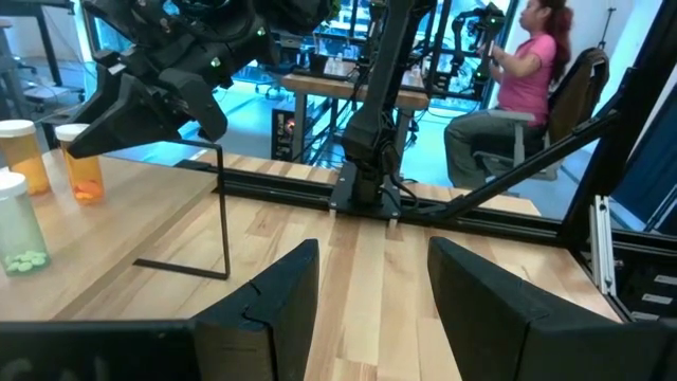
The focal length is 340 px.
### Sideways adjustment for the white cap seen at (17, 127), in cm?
left 27.5

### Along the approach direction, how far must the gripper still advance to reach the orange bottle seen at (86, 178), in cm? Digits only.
16.8

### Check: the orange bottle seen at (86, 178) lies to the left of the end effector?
yes

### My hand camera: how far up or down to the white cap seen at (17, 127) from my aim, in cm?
up 1.2

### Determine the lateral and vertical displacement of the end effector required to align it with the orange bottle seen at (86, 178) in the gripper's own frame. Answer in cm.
left 22.0, down 2.8

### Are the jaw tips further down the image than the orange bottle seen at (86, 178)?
yes

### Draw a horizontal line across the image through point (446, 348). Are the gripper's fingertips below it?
no

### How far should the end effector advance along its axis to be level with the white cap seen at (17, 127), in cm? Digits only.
18.0

